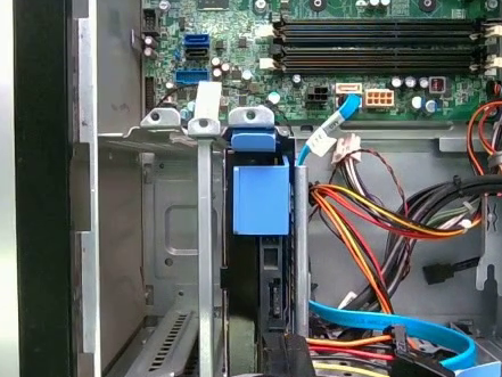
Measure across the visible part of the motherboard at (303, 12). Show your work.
Physical span ~ 24.2 cm
Endpoints: (143, 12), (500, 12)
Span in pixels = 500 - 143 = 357 px
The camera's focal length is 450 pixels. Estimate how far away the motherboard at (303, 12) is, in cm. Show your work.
Distance from the camera = focal length * physical span / span in pixels = 450 * 24.2 / 357 = 30.5 cm
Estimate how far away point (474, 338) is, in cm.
31.0
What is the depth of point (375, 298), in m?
0.256
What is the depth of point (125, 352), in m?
0.258
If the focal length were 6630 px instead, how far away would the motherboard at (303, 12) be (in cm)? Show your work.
Distance from the camera = focal length * physical span / span in pixels = 6630 * 24.2 / 357 = 449.4 cm
